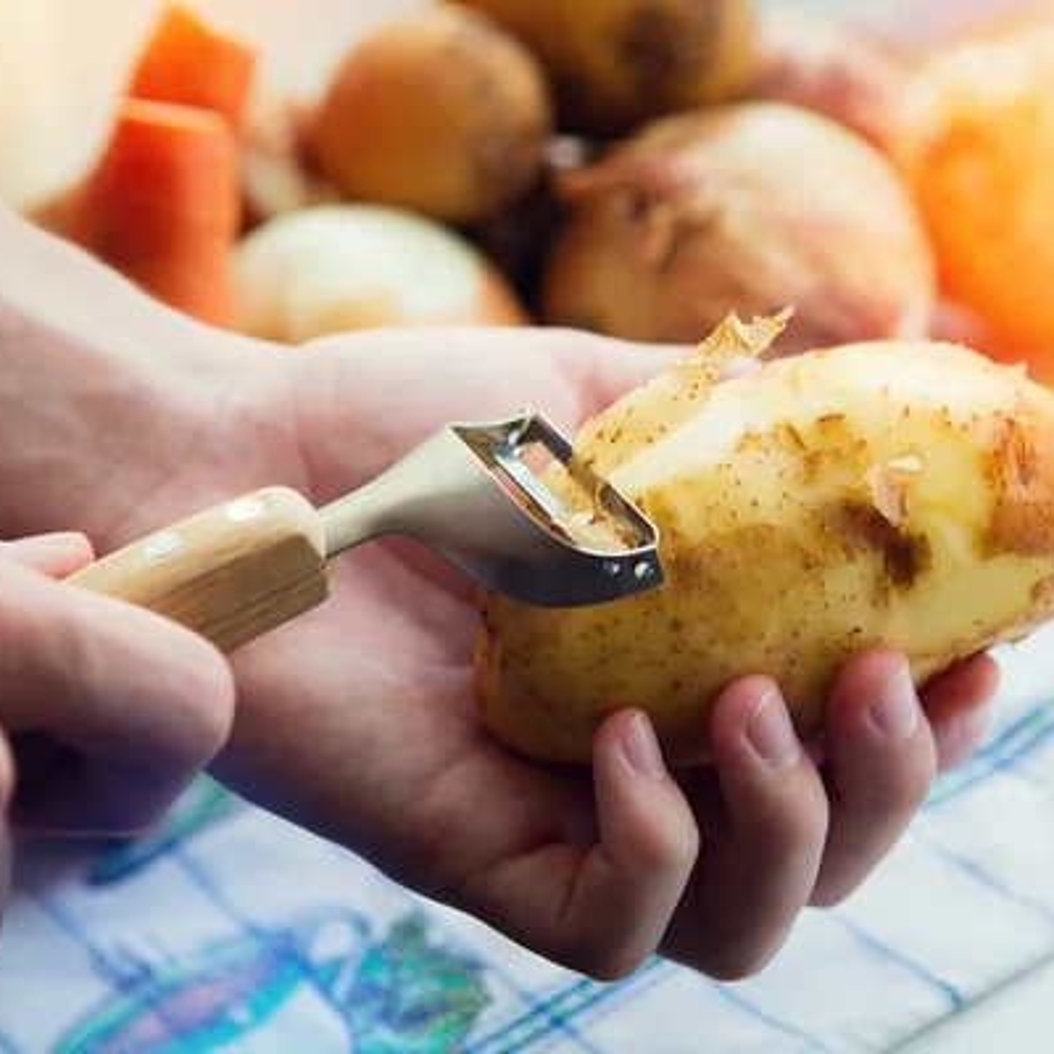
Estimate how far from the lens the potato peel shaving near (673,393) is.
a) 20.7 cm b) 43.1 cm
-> b)
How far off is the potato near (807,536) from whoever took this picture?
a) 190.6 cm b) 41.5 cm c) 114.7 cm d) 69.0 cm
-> b)
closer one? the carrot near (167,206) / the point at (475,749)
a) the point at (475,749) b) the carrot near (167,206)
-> a)
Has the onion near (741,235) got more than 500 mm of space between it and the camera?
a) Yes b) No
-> a)
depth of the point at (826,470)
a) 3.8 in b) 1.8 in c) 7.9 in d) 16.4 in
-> d)
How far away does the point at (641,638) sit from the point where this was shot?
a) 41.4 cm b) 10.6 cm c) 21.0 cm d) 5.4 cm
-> a)
